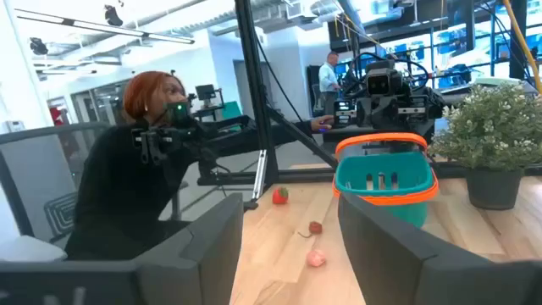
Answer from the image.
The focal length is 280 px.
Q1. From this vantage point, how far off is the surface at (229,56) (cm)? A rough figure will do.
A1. Looks like 489cm.

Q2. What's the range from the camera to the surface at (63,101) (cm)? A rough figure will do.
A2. About 448cm.

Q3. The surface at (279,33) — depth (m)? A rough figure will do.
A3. Approximately 4.32m.

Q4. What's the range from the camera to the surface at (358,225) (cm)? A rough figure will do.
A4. The camera is 9cm from the surface at (358,225).

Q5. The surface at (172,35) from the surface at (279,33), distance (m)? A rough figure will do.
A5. Around 1.85m, point to point.

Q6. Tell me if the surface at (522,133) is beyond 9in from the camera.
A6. Yes

